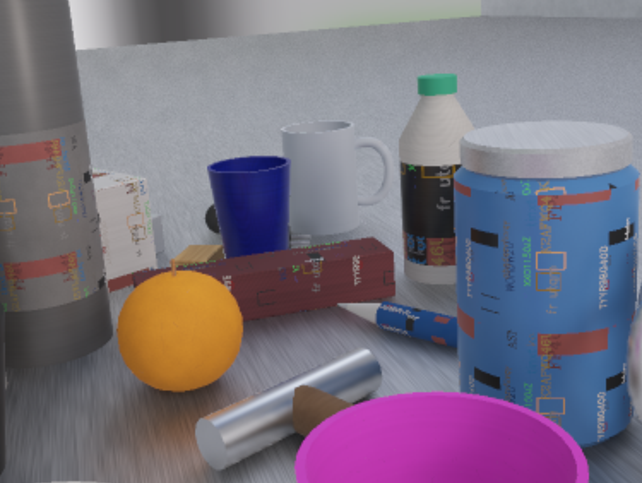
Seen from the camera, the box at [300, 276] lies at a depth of 0.612 m.
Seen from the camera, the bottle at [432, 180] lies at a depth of 0.635 m.
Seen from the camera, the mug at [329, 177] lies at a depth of 0.793 m.
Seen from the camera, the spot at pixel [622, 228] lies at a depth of 0.393 m.
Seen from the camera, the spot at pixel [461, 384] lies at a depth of 0.450 m.
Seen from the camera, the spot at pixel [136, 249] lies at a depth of 0.697 m.
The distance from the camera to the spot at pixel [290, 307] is 0.616 m.
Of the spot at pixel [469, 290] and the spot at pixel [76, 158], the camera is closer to the spot at pixel [469, 290].
